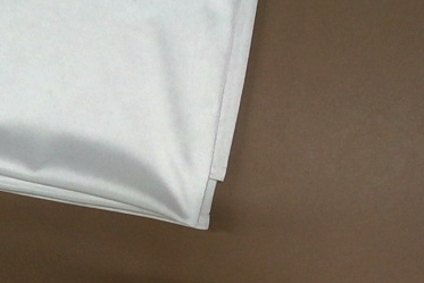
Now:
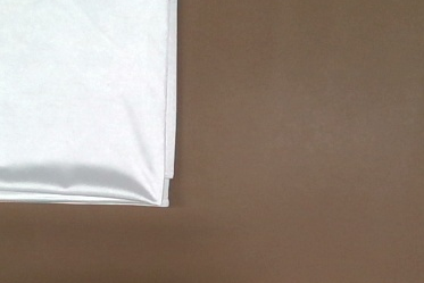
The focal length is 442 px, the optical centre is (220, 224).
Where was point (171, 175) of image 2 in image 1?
[220, 175]
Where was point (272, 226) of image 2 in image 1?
out of view
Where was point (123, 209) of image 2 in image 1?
[128, 222]
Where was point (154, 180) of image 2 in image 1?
[189, 179]
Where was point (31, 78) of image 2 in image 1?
out of view
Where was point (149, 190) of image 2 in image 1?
[178, 196]
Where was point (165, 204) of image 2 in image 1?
[203, 224]
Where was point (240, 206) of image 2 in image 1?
[335, 248]
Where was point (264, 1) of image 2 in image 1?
out of view
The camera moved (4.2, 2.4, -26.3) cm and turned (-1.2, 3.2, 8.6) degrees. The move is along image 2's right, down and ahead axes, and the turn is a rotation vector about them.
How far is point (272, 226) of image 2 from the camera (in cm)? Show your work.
In image 1: out of view, so can't triangulate
Estimated depth ≈ 59.8 cm
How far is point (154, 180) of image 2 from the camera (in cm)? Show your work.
In image 1: (189, 179)
Lens distortion: small
Corrected for the turn = (189, 179) rotated by (1.2, -3.2, -8.6) degrees = (157, 176)
Parallax in y = 176 − 180 = -4 px, too small to triangulate
Estimated depth ≈ 58.0 cm
